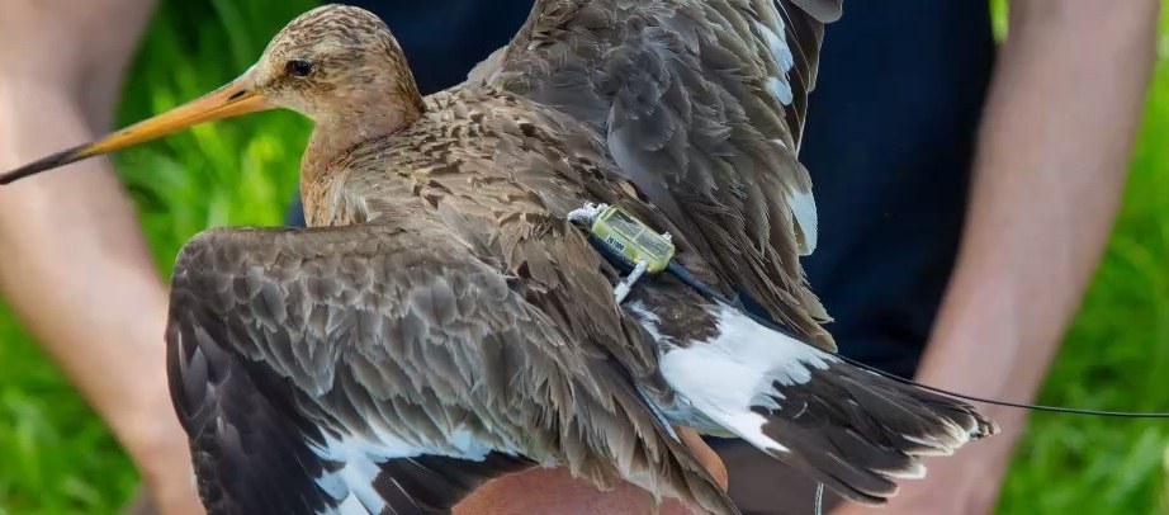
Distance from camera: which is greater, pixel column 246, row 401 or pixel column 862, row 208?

I think pixel column 862, row 208.

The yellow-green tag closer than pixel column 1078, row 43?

Yes

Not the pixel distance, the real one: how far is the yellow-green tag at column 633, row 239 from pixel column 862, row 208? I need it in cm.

Estimated: 30.8 centimetres.

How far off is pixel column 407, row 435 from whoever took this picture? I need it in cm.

Its depth is about 72.5 centimetres.

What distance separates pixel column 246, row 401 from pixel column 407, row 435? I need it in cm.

Straight line: 5.1 centimetres.

